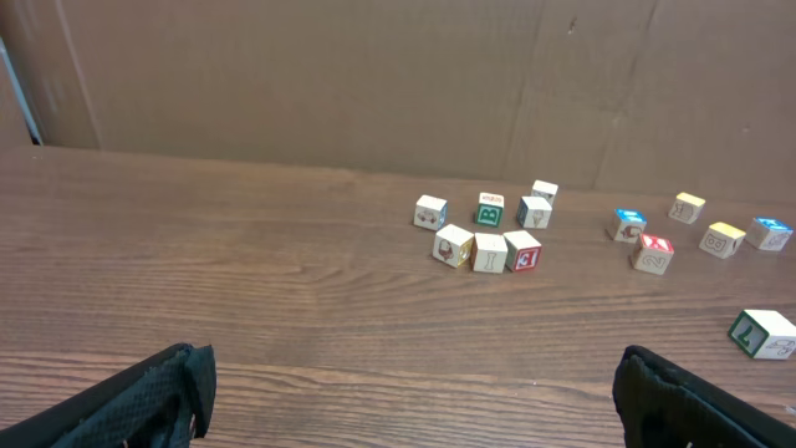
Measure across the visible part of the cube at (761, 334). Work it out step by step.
True size ≈ 4.0 cm
Opposite edges: (761, 310), (761, 357)
Size in the image = 357 - 310 = 47 px
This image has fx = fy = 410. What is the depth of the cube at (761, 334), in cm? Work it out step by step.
Depth = focal length · true size / size in the image = 410 · 4.0 / 47 = 34.9 cm
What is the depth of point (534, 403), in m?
0.286
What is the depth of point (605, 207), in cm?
58.1
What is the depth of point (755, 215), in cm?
60.0
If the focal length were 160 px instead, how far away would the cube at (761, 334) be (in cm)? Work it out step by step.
Depth = focal length · true size / size in the image = 160 · 4.0 / 47 = 13.6 cm
